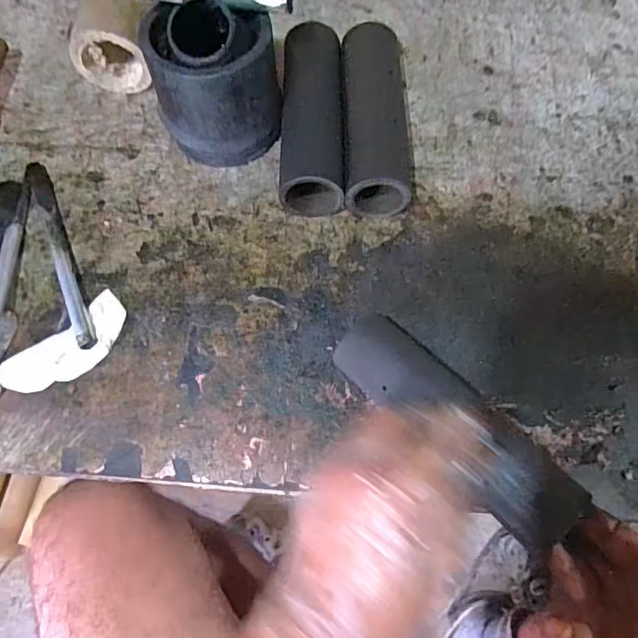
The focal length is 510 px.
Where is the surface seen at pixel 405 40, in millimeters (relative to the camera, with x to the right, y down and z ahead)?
(89, -285, 527)

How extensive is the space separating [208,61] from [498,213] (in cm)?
26.8

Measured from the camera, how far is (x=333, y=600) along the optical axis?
23.3 centimetres

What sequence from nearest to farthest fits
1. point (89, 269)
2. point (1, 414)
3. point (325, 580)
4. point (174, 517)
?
point (325, 580) → point (1, 414) → point (89, 269) → point (174, 517)

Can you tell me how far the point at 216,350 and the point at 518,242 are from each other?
270 millimetres

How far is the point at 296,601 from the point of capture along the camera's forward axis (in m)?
0.239

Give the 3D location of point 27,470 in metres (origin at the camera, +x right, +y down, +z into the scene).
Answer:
(-0.212, 0.111, 0.374)

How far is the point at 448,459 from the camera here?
0.843 feet

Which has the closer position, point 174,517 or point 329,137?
point 329,137

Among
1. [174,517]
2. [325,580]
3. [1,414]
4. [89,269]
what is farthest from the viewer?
[174,517]

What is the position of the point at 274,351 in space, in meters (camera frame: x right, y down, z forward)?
(-0.035, 0.026, 0.406)

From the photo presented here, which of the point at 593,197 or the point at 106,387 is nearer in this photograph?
the point at 106,387

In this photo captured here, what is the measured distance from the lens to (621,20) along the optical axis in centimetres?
52.9

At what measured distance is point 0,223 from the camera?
0.438 meters

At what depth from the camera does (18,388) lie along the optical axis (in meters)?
0.390

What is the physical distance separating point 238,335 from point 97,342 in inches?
4.28

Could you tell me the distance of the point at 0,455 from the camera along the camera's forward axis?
37.7 cm

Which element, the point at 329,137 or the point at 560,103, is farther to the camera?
the point at 560,103

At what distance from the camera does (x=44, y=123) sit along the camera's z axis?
49.1cm

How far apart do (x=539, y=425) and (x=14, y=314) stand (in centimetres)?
41.9

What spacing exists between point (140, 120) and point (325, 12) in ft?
0.743

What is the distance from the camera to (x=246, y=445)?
14.87 inches

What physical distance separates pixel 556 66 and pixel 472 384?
13.49 inches
